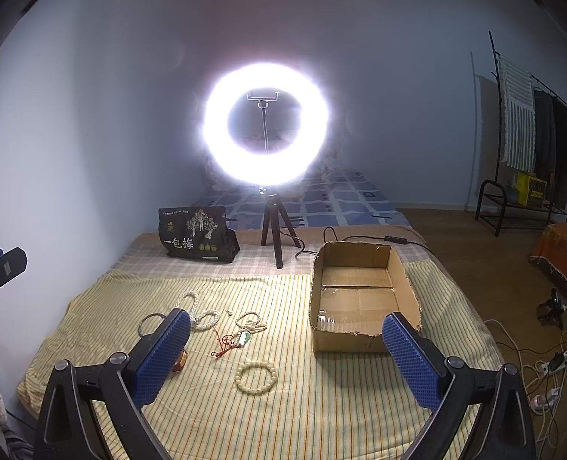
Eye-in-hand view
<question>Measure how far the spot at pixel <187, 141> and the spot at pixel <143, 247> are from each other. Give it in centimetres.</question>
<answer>69.6</answer>
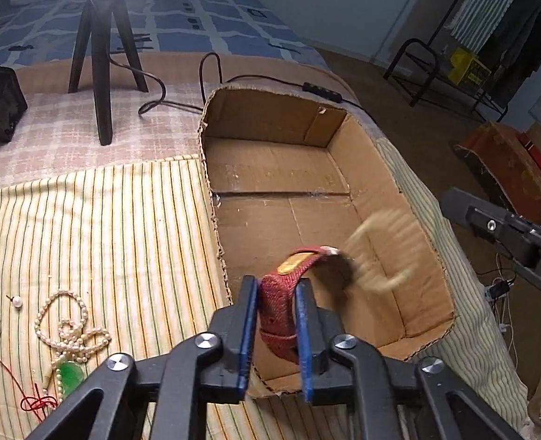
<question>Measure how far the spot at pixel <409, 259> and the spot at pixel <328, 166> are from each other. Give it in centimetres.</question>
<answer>14.3</answer>
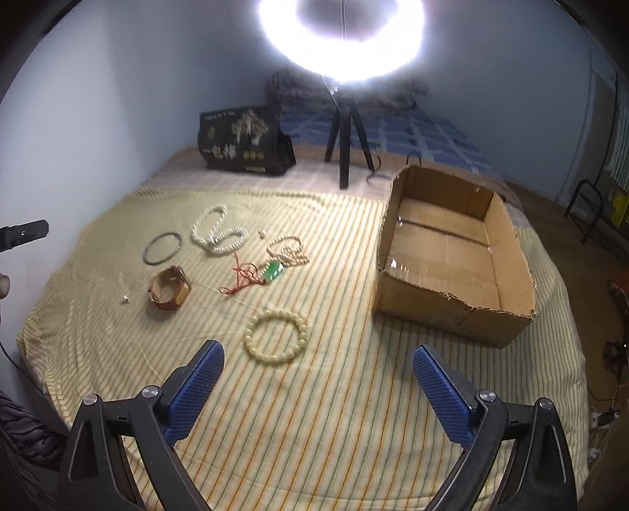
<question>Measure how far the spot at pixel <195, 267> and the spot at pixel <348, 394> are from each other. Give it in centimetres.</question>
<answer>24.2</answer>
